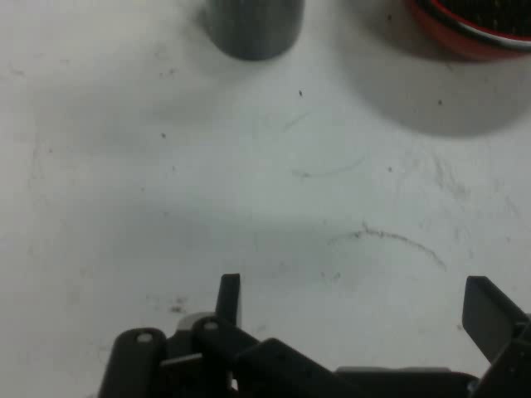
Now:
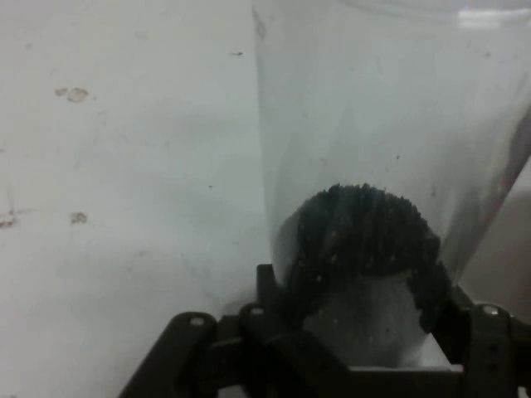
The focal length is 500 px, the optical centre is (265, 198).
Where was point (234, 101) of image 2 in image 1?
out of view
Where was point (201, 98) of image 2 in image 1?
out of view
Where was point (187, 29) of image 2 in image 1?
out of view
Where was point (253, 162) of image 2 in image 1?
out of view
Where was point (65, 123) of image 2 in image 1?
out of view
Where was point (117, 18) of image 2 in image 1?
out of view
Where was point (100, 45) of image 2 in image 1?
out of view
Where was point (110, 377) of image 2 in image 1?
[123, 51]
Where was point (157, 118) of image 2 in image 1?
out of view
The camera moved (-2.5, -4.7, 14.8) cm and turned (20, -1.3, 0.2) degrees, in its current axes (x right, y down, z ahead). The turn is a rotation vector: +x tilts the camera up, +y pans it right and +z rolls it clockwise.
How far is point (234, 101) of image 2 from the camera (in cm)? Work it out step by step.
Same point in image 1: out of view, so can't triangulate
Estimated depth ~ 30.0 cm
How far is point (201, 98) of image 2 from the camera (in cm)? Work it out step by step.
Same point in image 1: out of view, so can't triangulate
Estimated depth ~ 30.2 cm
